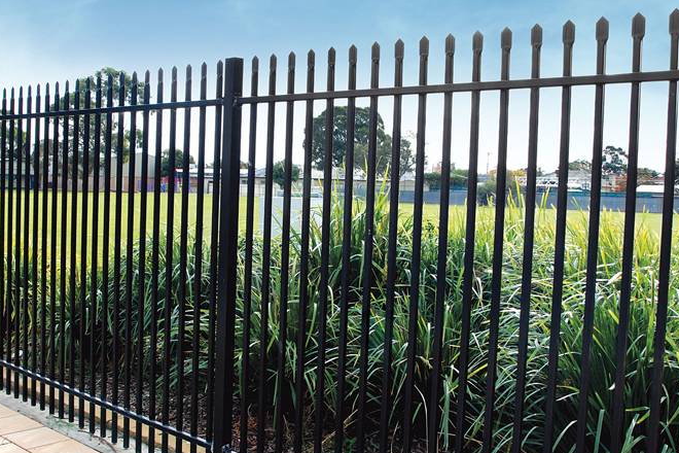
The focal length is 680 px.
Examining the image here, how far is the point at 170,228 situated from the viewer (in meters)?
3.63

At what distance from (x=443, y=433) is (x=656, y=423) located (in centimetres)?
129

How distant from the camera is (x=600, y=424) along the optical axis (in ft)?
9.04

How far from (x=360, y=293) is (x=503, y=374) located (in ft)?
4.21

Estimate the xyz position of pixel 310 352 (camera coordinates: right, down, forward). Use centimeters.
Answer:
(-18, 76, 413)

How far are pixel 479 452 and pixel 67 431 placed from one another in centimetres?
252

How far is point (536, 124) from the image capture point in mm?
2428

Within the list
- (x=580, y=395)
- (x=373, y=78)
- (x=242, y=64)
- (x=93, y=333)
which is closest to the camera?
(x=580, y=395)

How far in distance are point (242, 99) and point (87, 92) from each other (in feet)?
4.68

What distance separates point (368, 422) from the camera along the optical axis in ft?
13.1

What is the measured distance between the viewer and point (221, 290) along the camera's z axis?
339 centimetres

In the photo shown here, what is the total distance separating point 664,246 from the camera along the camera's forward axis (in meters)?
2.23

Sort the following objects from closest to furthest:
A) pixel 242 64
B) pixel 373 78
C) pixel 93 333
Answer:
1. pixel 373 78
2. pixel 242 64
3. pixel 93 333

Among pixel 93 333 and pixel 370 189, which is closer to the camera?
pixel 370 189

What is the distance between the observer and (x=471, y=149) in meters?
2.53

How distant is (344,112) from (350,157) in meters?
0.40

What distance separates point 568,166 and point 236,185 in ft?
5.44

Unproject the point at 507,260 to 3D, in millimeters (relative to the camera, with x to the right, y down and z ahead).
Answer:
(1114, 227, 4572)

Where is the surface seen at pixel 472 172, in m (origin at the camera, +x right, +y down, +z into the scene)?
(0.48, -0.20, 2.49)

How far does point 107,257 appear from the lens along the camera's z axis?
4163 millimetres

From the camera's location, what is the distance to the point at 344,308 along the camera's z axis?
2.90 metres

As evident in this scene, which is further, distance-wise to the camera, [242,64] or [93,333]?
[93,333]

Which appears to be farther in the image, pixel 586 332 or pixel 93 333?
pixel 93 333
